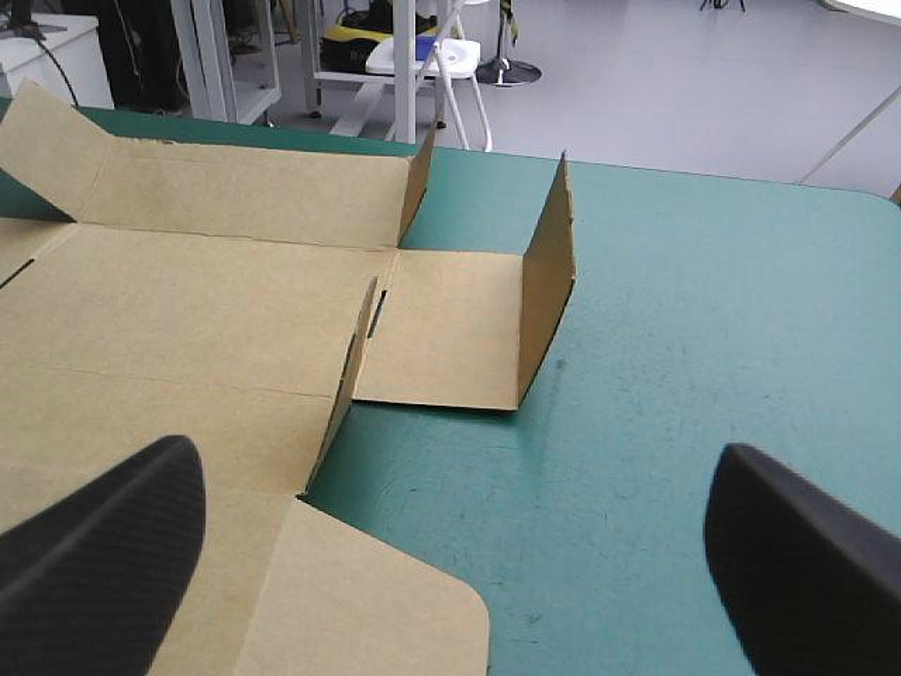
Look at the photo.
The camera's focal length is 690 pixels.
teleop check: sideways distance from claw to the box at [211, 310]? Report lengths in millimeters. Answer in JSON. Positive means right. -> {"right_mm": -169}
